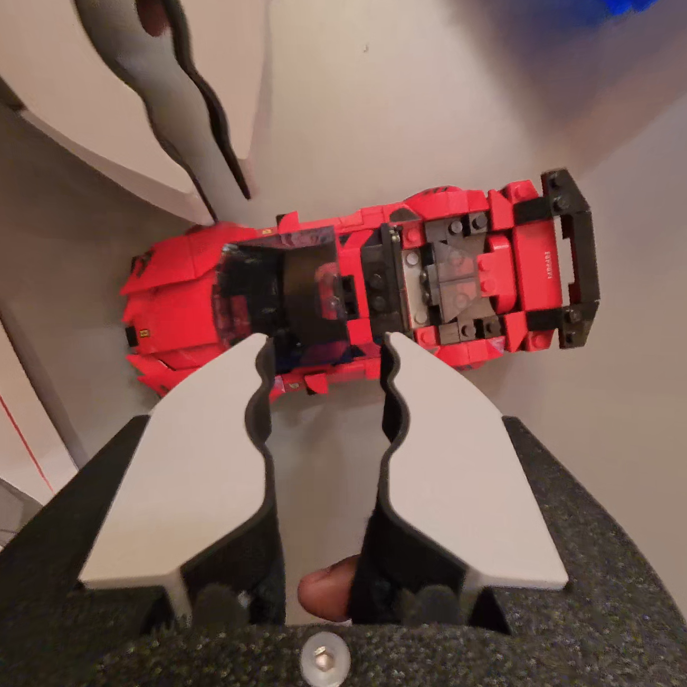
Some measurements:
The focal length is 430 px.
1. At what distance from the camera does the car at (533, 267) appear?
[A] 6.8 centimetres [B] 10.6 centimetres [C] 25.9 centimetres [D] 16.6 centimetres
[D]
2. How far away from the viewer does pixel (628, 91) sit?
[A] 51.1 centimetres [B] 20.2 centimetres [C] 32.1 centimetres
[B]
3. From the camera's point of view, is pixel (136, 83) or the canopy at (298, 288) farther away?
[A] pixel (136, 83) [B] the canopy at (298, 288)
[A]
4. Can you tell how far pixel (368, 237) is from the camera?
[A] 16.0 centimetres [B] 29.6 centimetres
[A]
5. How far off is pixel (284, 76) from whoever took this picture?
[A] 8.9 centimetres [B] 18.5 centimetres
[B]
6. Depth estimate for pixel (31, 73), please.
[A] 9.7 centimetres [B] 5.1 centimetres
[A]
